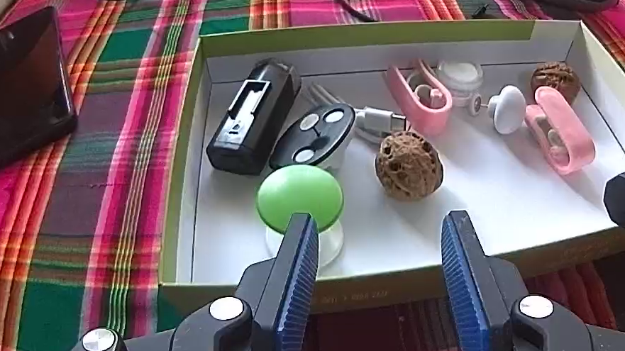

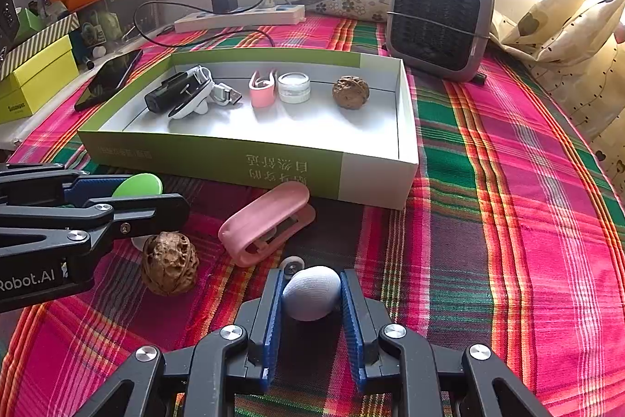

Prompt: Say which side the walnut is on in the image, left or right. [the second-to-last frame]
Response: right

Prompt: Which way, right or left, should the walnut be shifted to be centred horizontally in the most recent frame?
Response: right

